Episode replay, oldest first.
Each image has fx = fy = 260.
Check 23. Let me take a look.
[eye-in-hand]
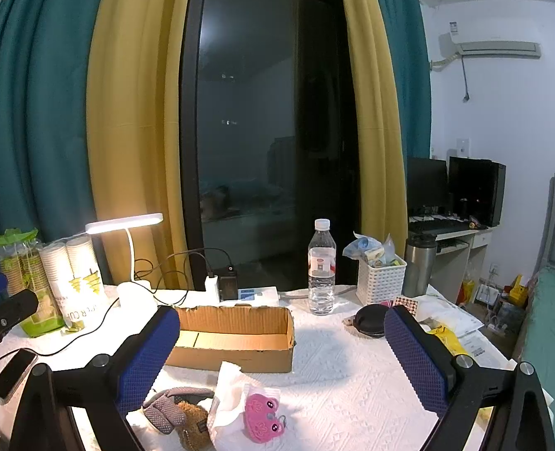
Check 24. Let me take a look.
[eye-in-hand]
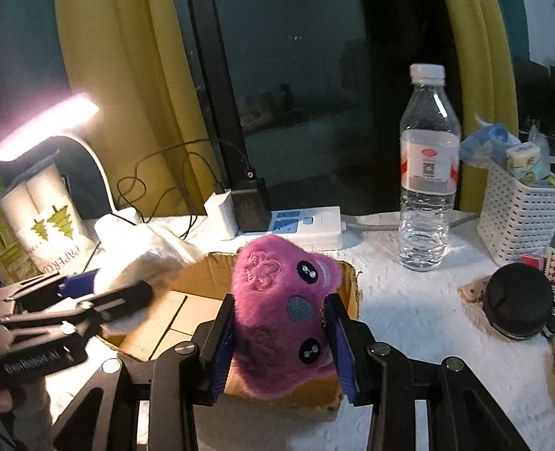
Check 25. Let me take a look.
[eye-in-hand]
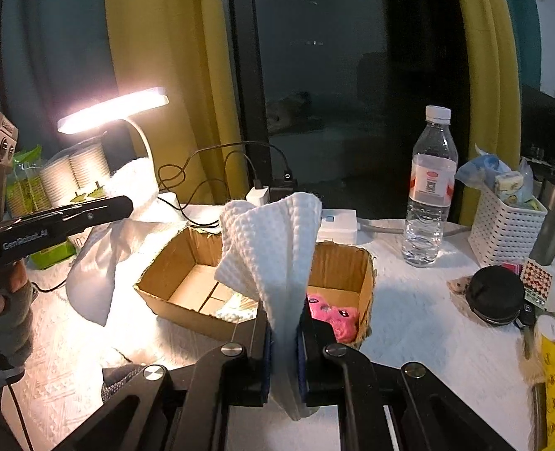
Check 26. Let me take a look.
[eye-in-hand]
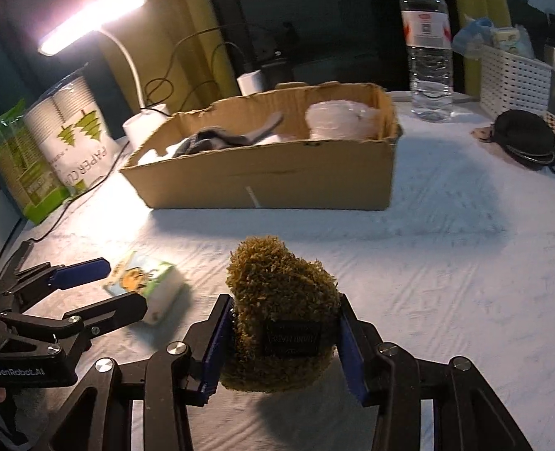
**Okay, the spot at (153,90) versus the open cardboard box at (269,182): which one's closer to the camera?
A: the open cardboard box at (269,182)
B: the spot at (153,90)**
A

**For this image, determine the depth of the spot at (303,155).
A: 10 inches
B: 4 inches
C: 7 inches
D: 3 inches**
C

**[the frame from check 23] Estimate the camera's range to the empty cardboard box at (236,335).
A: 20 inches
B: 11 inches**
A

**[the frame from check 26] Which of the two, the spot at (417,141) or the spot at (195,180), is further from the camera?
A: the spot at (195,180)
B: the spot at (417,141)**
B

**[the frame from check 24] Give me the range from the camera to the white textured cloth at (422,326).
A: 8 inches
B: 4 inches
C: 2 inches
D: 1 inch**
A

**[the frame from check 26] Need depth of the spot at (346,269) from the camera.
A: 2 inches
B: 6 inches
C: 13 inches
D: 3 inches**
B

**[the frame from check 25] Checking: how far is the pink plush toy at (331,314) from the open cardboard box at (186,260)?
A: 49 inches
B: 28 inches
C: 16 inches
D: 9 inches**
D

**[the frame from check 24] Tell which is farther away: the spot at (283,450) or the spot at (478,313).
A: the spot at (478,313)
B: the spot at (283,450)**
A

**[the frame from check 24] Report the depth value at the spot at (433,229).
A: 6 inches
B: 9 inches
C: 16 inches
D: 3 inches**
B

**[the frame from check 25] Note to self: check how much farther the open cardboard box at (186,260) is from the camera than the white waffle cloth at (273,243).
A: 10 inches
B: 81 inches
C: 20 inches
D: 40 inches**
A

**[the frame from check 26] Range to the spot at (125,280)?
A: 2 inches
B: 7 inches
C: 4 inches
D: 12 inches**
B

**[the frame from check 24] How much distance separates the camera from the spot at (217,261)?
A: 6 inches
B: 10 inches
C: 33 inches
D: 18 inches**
B

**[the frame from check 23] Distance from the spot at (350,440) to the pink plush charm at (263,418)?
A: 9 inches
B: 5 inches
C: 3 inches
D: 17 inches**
B

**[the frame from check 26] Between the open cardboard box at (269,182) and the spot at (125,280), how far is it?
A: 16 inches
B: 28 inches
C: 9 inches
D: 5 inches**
D

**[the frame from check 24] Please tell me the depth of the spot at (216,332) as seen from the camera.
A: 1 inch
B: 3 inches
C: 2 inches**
B

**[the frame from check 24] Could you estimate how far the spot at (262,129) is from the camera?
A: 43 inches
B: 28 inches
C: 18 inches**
B

